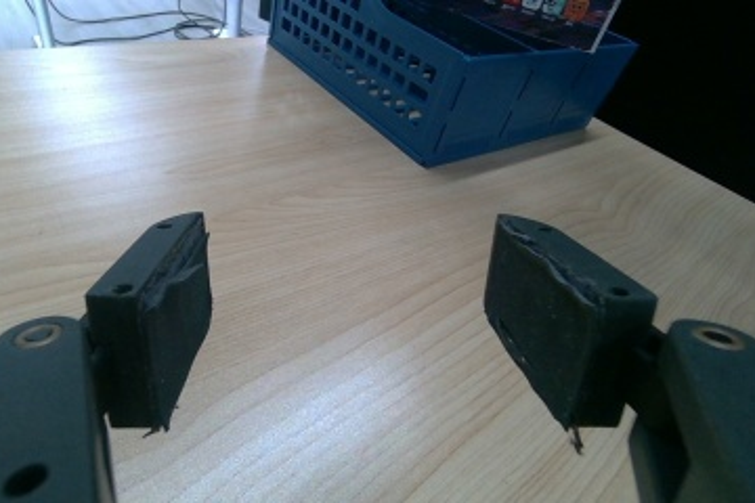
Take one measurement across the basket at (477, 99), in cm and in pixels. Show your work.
True size ≈ 29.3 cm
Edge pixels: (305, 69), (593, 111)
Size in pixels = √((593 - 305)² + (111 - 69)²) = 291 px
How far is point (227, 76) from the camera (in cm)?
41.5
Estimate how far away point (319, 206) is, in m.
0.299
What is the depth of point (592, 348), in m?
0.073
